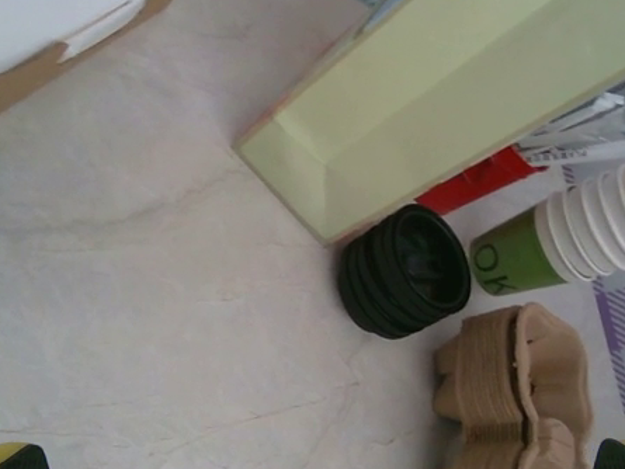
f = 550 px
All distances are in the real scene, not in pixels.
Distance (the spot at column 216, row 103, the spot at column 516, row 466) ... 34 cm
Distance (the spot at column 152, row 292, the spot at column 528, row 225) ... 35 cm
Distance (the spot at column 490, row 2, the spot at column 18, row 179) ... 27 cm
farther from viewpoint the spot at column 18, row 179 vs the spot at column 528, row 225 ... The spot at column 528, row 225
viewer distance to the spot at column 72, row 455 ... 28 cm
